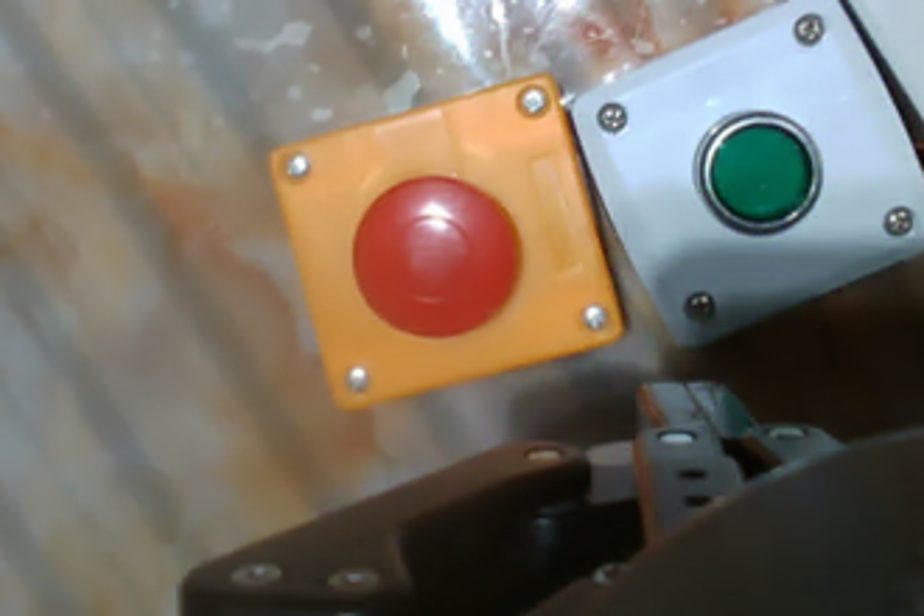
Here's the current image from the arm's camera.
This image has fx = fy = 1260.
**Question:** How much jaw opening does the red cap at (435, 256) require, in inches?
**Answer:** Around 1.6in

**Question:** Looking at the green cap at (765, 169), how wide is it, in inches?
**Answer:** Around 1.0in

